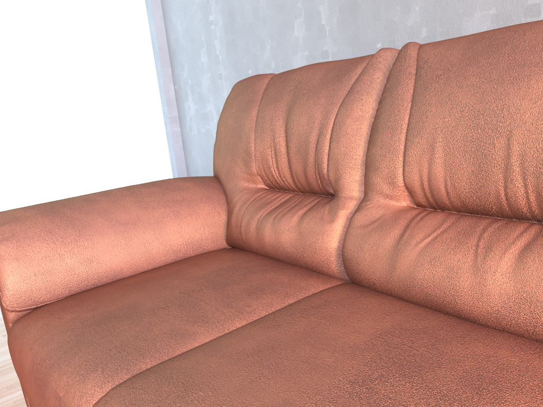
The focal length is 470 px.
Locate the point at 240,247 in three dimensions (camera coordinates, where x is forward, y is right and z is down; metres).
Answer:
(1.41, -0.09, 0.13)

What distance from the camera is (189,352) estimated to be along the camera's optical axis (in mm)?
841

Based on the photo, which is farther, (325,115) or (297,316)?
(325,115)

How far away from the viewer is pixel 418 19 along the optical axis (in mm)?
2034

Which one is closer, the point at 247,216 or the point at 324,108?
the point at 324,108

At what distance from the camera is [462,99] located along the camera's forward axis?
0.89m

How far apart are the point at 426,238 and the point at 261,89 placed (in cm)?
79

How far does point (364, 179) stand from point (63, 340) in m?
0.74

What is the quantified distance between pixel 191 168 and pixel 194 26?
1.14m

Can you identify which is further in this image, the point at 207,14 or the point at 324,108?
the point at 207,14

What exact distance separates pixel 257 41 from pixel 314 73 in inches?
68.6

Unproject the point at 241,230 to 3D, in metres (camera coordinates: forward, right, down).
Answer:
(1.35, -0.09, 0.08)

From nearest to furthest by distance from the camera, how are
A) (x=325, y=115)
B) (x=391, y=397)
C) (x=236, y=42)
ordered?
1. (x=391, y=397)
2. (x=325, y=115)
3. (x=236, y=42)

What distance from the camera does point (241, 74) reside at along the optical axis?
123 inches

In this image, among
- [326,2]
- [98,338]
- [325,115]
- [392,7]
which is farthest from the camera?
[326,2]

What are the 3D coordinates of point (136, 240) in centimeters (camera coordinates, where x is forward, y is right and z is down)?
(134, -38, 10)

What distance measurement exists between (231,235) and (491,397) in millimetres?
906

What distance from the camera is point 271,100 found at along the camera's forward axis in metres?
1.39

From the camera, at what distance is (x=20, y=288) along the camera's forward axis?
3.79 feet

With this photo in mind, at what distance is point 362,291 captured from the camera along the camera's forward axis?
101 cm

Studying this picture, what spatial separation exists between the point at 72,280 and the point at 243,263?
1.47ft

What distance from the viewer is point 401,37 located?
212 centimetres

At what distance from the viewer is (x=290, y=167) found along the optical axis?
131cm
